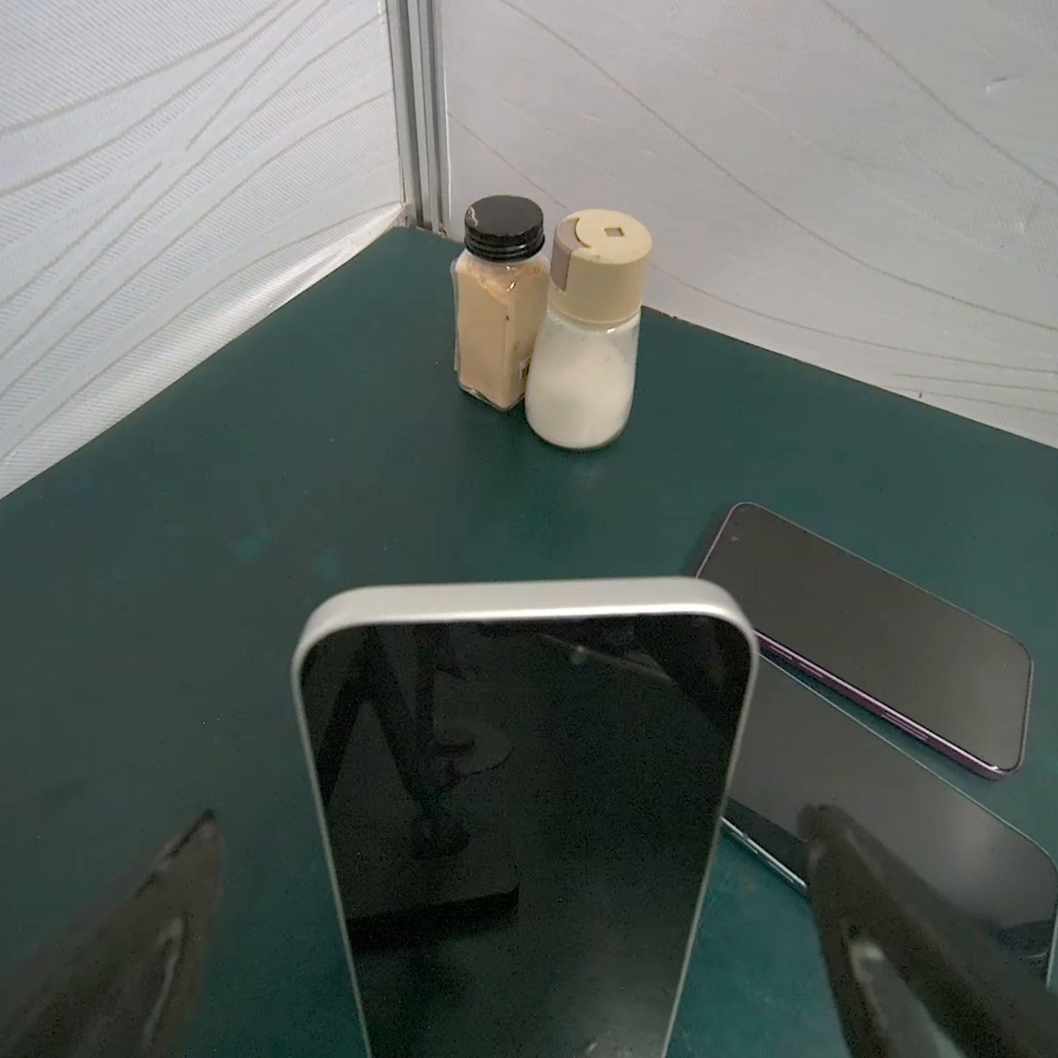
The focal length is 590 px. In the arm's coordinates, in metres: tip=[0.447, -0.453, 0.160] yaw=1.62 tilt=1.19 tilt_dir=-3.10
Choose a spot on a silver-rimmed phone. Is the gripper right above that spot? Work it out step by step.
Silver-rimmed phone: at (526, 778)
Where the gripper would land: (502, 878)
Error right in the picture ≈ 0.004 m
Error up in the picture ≈ 0.009 m
Picture right, in the arm's axes = (cos(yaw), sin(yaw)) = (cos(1.62), sin(1.62)) = (-0.049, 0.999)
Picture up, in the arm's axes = (-sin(yaw), cos(yaw)) = (-0.999, -0.049)
Move = error right × picture right + error up × picture up = 0.004 × (-0.049, 0.999) + 0.009 × (-0.999, -0.049) = (-0.009, 0.004) m
Goal = tip + move = (0.447, -0.453) + (-0.009, 0.004) = (0.438, -0.449) m
Length of the move = √((-0.009)² + 0.004²) = 0.010 m
Lined up (within 0.02 m)? 0.010 < 0.02, so yes
